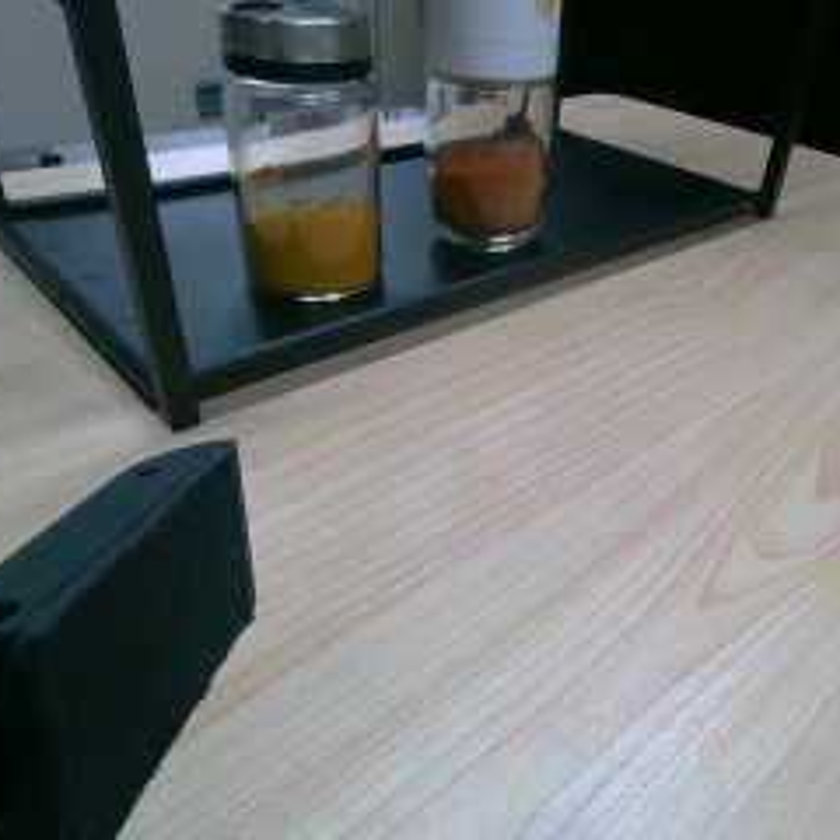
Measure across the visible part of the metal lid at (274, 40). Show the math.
True size ≈ 5.9 cm
Endpoints: (222, 40), (369, 40)
Apparent size = 369 − 222 = 147 px
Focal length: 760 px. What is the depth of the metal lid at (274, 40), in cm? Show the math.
Depth = focal length × true size ÷ apparent size = 760 × 5.9 ÷ 147 = 30.5 cm
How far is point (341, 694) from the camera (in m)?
0.204
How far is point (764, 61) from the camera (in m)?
0.974
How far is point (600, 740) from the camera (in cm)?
20.0
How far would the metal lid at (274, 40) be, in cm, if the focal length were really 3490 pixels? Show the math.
Depth = focal length × true size ÷ apparent size = 3490 × 5.9 ÷ 147 = 140.1 cm
